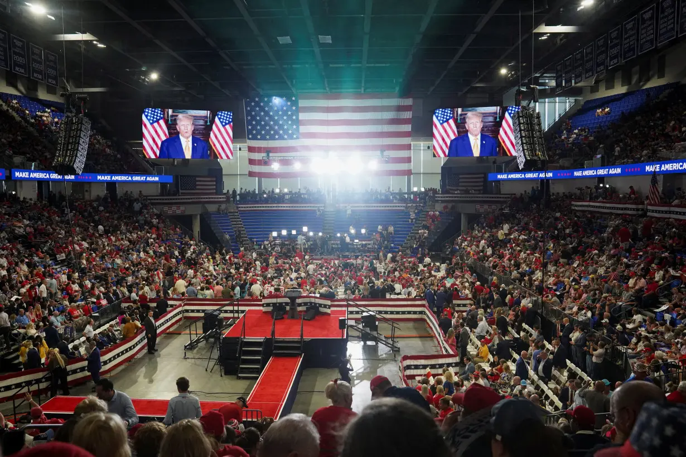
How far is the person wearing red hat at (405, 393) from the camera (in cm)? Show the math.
Opposite edges: (370, 388), (428, 403)
Real span ≈ 36.4 cm
Apparent span = √((428 - 370)² + (403 - 388)²) = 60 px
Focal length ≈ 500 px
Depth = focal length × real span / apparent span = 500 × 36.4 / 60 = 303.3 cm
